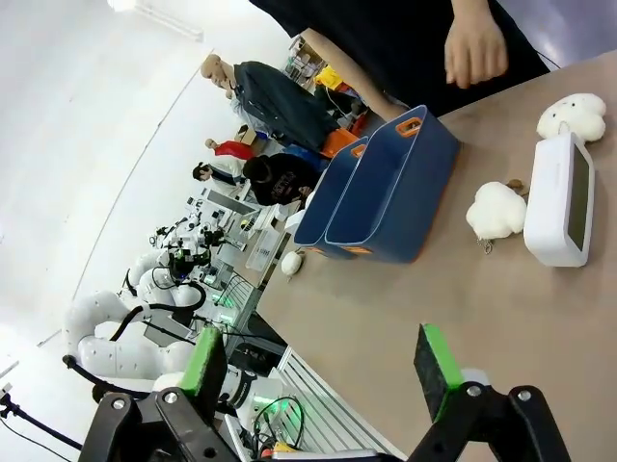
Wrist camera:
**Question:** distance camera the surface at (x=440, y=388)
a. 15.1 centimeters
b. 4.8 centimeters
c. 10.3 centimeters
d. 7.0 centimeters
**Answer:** c

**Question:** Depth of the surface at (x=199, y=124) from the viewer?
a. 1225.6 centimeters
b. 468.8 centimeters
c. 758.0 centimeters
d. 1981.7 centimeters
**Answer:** b

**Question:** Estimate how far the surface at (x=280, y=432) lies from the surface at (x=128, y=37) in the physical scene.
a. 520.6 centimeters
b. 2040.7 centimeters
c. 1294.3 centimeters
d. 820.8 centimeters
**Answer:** a

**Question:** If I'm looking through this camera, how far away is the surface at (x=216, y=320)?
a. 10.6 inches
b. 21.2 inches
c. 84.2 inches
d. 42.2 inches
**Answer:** c

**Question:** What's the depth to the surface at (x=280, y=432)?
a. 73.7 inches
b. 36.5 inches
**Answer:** b

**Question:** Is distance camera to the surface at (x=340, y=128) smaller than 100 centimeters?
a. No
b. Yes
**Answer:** a

